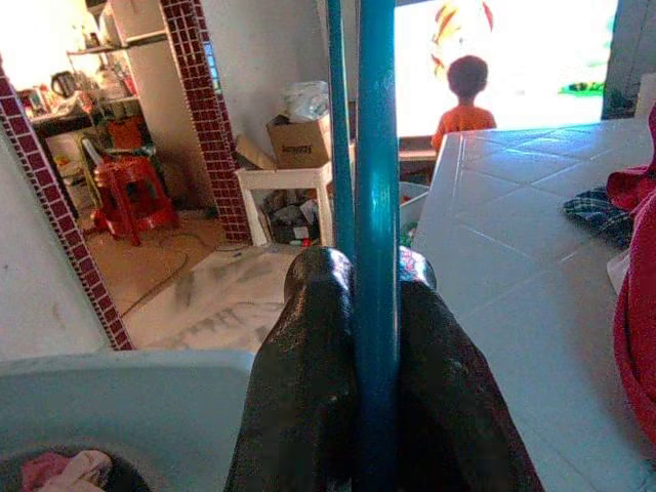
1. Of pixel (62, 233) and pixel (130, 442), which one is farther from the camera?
pixel (62, 233)
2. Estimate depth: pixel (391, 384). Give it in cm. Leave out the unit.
6.1
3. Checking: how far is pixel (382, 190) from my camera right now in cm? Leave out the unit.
6.7
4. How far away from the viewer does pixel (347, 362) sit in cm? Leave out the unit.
6.3
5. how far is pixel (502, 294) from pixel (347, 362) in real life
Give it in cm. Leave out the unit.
21.6
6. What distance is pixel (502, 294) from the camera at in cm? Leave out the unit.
25.2
